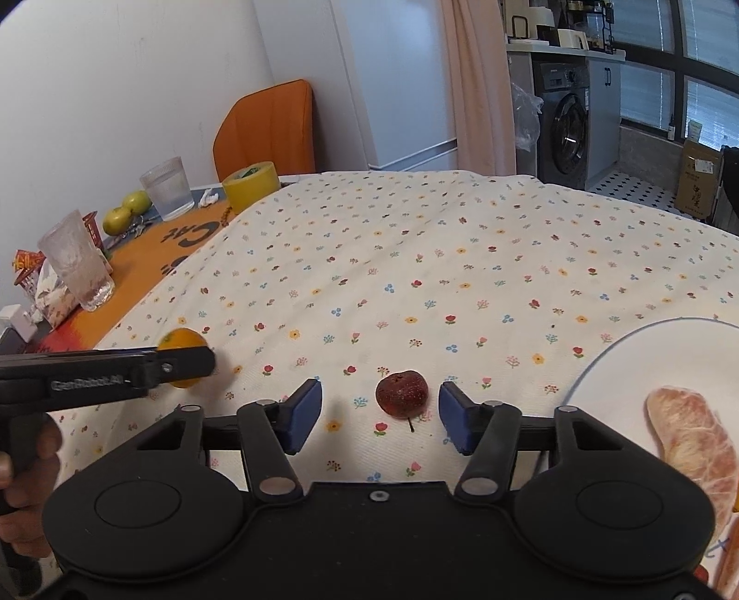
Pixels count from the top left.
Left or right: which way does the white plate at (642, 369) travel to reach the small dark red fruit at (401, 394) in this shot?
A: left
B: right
A: left
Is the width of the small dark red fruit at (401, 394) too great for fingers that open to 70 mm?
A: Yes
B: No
B: No
